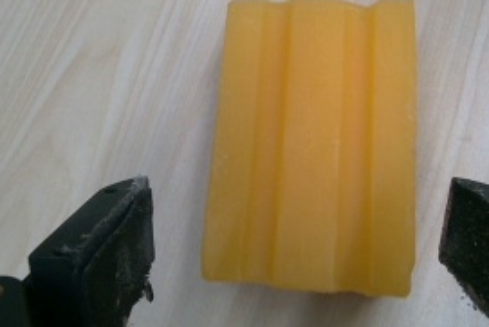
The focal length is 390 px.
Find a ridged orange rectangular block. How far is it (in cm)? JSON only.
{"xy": [311, 145], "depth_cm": 13.2}
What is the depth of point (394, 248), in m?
0.125
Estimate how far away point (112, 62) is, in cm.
18.6
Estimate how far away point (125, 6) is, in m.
0.191
